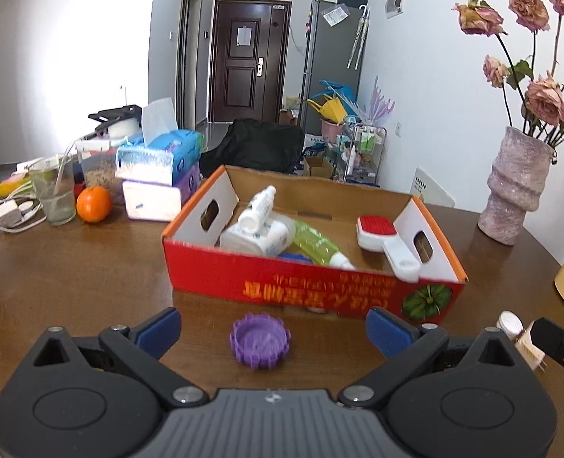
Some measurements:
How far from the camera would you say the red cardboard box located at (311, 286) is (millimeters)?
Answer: 285
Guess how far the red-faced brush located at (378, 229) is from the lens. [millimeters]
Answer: 376
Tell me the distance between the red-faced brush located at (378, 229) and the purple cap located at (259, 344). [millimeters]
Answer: 220
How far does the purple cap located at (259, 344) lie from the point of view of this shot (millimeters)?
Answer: 256
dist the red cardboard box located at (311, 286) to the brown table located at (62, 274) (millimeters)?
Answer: 321
